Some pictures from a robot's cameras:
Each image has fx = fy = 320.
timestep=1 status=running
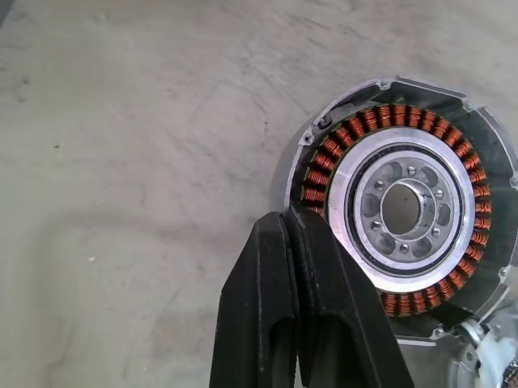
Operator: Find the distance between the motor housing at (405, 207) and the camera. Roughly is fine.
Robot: 117 millimeters
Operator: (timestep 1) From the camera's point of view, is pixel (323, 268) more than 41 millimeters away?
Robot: yes
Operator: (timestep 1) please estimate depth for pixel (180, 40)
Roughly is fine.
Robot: 169 millimeters
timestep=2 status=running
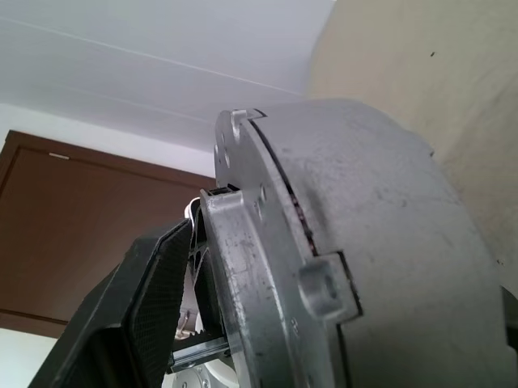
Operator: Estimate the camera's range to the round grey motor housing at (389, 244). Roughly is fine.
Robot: 56 millimeters
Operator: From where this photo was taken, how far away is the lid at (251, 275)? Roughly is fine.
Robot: 69 millimeters
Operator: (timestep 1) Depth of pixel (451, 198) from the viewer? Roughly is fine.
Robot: 118 millimeters
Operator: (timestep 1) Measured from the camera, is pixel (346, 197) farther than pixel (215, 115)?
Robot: no
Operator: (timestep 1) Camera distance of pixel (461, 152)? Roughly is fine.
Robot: 119 millimeters
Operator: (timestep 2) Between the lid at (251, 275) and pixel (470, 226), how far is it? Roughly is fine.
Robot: 44 millimeters
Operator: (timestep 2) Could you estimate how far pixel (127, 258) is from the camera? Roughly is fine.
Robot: 75 millimeters
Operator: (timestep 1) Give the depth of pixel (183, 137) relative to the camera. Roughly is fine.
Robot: 146 millimeters
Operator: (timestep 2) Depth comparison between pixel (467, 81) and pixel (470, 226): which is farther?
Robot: pixel (467, 81)
